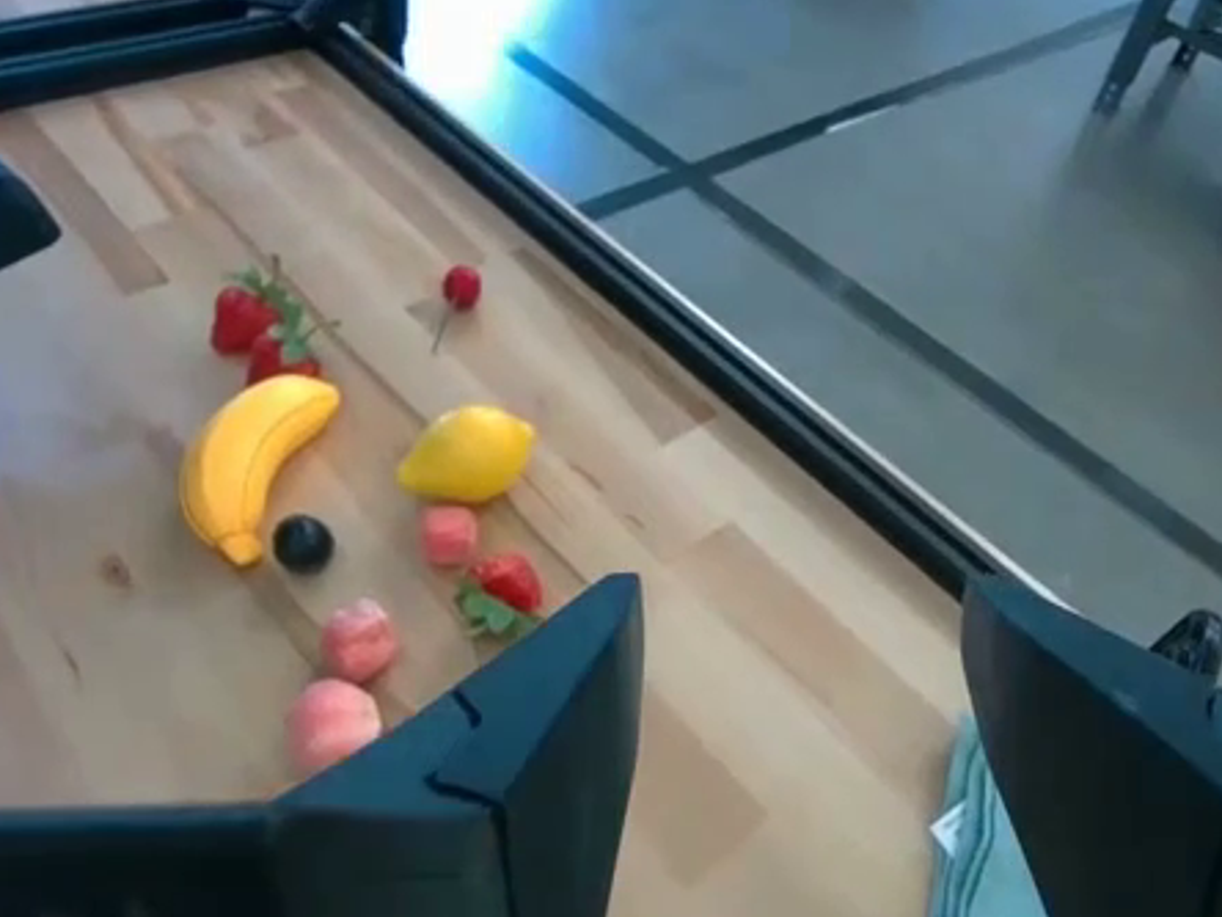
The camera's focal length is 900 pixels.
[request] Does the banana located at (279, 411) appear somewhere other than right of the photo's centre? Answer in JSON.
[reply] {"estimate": "yes"}
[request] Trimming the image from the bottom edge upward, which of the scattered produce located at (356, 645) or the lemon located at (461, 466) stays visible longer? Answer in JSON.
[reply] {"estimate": "the lemon"}
